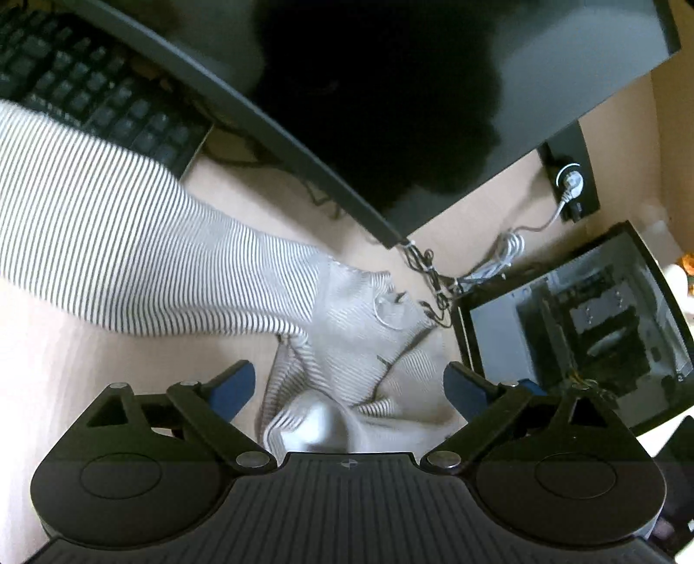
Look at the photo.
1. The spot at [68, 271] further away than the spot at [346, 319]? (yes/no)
No
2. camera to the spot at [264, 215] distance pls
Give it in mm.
308
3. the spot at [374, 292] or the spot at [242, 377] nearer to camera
spot at [242, 377]
